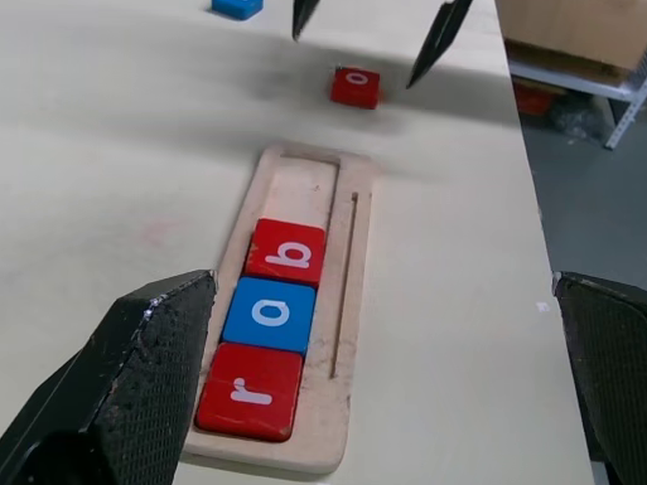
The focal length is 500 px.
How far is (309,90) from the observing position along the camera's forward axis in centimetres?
33.3

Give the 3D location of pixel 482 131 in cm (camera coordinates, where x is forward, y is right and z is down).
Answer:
(33.0, 10.6, -7.4)

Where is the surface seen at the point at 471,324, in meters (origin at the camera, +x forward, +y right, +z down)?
(0.217, 0.065, 0.036)

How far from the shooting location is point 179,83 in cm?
31.6

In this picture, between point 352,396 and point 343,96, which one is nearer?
point 352,396

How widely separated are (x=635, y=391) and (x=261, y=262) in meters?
0.158

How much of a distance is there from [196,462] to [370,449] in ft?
0.193

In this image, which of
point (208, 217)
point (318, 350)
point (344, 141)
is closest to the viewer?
point (318, 350)

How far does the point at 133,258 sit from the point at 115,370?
16.4 cm

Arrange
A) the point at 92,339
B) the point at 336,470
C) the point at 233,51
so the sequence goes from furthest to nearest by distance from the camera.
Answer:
1. the point at 233,51
2. the point at 336,470
3. the point at 92,339

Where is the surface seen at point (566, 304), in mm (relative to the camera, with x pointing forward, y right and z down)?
(98, 49, 12)

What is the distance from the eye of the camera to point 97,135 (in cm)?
27.1

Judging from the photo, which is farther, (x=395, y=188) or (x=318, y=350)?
(x=395, y=188)

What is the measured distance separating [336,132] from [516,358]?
167 millimetres

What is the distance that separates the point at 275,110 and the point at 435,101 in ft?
0.378

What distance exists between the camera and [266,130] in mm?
294

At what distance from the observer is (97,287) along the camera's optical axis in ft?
0.674

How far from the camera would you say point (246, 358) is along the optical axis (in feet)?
0.595

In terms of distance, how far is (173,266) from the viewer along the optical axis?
0.714ft

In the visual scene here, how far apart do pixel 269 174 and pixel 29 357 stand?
137 millimetres

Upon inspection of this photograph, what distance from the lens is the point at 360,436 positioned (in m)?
0.175

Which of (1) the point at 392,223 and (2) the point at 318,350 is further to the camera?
(1) the point at 392,223

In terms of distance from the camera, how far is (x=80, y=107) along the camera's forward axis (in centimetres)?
28.6
